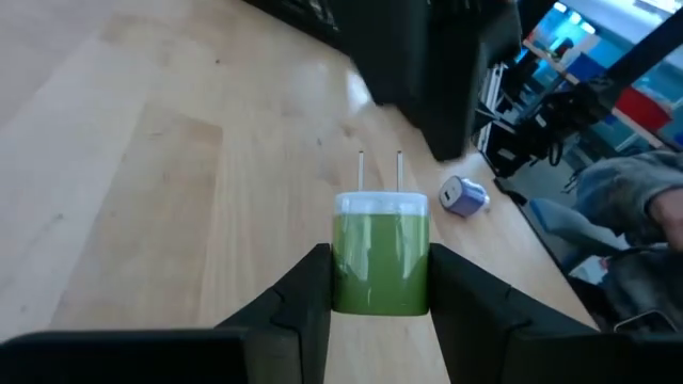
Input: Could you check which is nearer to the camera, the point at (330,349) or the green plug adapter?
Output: The green plug adapter.
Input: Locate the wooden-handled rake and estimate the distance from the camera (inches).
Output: Not found.
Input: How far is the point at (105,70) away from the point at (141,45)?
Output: 2.0 inches.
